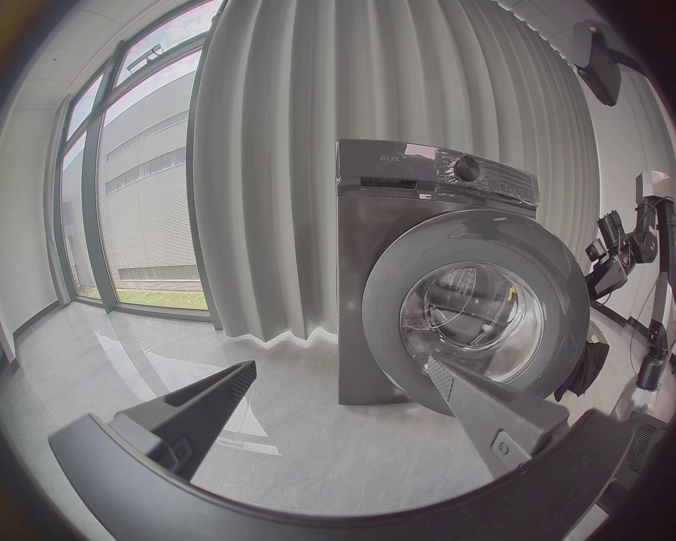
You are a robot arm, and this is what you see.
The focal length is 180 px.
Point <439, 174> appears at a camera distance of 34 centimetres.
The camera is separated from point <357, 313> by 45 centimetres.
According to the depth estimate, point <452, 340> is 49 centimetres from the camera.
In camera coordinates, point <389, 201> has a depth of 37 centimetres.
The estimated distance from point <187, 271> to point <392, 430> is 151 centimetres.
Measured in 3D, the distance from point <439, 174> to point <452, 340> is 47 centimetres.
